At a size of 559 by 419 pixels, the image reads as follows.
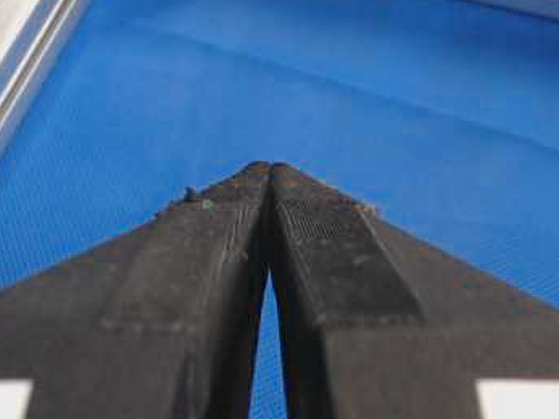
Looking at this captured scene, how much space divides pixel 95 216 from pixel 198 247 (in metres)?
0.171

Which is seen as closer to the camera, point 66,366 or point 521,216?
point 66,366

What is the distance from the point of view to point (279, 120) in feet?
0.961

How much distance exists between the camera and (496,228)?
0.276 meters

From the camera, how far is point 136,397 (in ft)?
0.227

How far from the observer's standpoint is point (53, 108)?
0.950ft

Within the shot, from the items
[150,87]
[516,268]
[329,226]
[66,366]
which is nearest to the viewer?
[66,366]

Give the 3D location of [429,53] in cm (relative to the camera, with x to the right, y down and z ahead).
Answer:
(4.6, -4.8, 31.3)

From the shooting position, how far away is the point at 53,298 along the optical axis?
0.084 meters

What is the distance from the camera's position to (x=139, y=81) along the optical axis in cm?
29.8

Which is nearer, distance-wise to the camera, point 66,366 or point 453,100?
point 66,366

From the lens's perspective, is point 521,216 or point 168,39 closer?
point 521,216

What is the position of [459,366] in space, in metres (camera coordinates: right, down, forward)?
(0.013, 0.011, 0.073)

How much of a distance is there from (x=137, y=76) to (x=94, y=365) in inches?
9.22

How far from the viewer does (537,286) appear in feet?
0.874

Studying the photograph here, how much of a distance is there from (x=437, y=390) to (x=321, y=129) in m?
0.224

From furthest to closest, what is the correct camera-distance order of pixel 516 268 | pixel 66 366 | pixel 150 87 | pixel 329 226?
pixel 150 87 → pixel 516 268 → pixel 329 226 → pixel 66 366

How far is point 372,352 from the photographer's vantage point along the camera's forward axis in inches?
2.92

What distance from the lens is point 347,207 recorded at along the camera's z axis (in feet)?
0.403

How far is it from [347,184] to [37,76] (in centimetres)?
9.4

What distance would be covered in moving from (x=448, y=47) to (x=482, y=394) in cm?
25.6

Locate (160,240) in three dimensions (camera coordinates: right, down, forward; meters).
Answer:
(-0.012, 0.003, 0.103)
